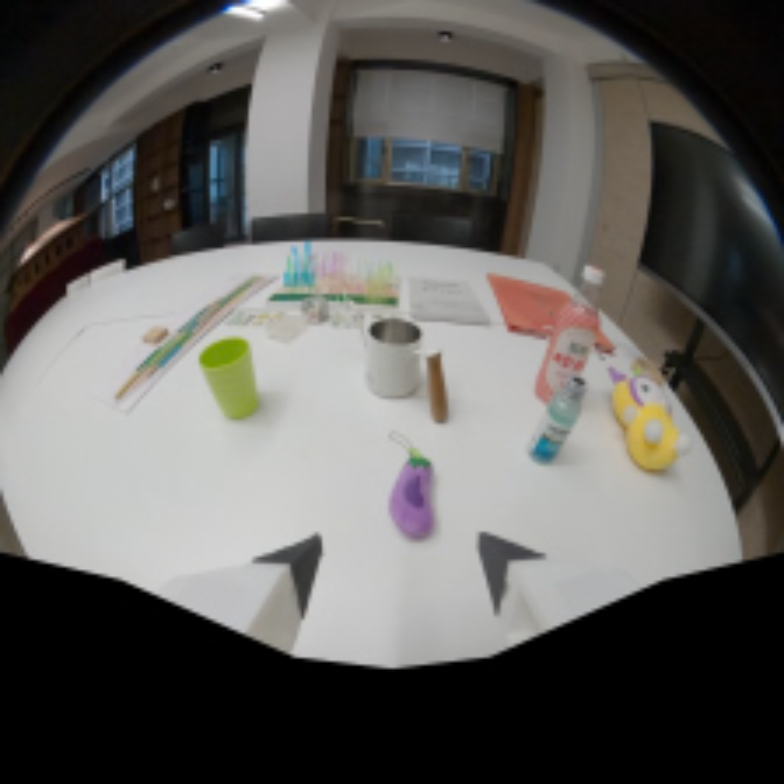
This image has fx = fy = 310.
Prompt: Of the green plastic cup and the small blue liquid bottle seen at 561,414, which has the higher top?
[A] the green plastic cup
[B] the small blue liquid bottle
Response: [B] the small blue liquid bottle

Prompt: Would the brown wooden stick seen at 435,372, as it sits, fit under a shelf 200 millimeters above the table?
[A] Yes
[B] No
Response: [A] Yes

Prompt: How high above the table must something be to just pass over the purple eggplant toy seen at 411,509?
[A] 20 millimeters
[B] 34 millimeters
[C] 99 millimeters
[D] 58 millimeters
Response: [B] 34 millimeters

